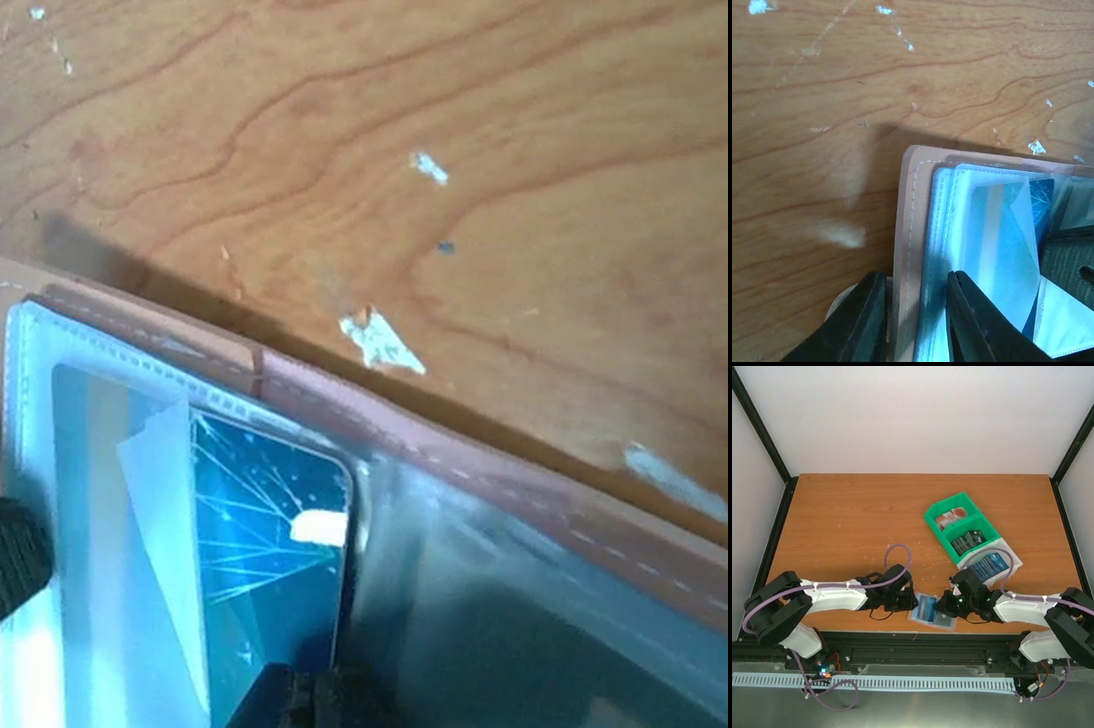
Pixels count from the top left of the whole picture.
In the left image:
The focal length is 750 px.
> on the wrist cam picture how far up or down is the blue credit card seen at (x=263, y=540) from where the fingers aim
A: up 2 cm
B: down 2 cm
A: up 2 cm
